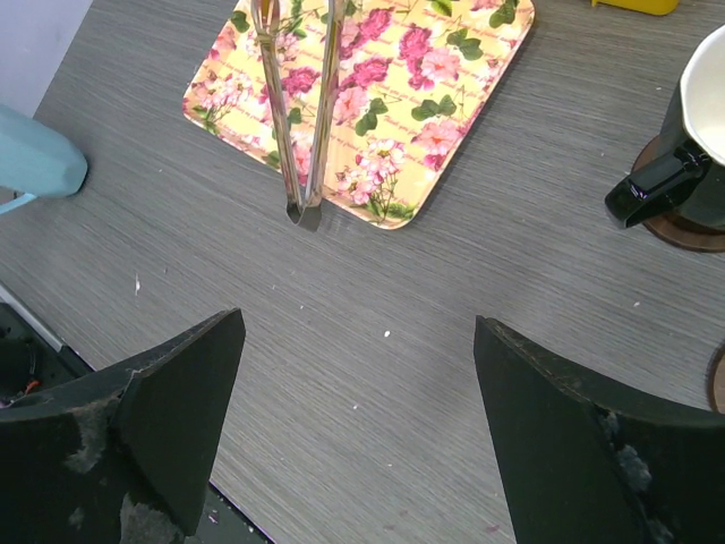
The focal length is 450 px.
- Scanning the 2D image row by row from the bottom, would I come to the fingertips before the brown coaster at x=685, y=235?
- yes
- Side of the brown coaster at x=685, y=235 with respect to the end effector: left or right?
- right
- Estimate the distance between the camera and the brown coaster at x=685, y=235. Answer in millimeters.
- roughly 277 mm
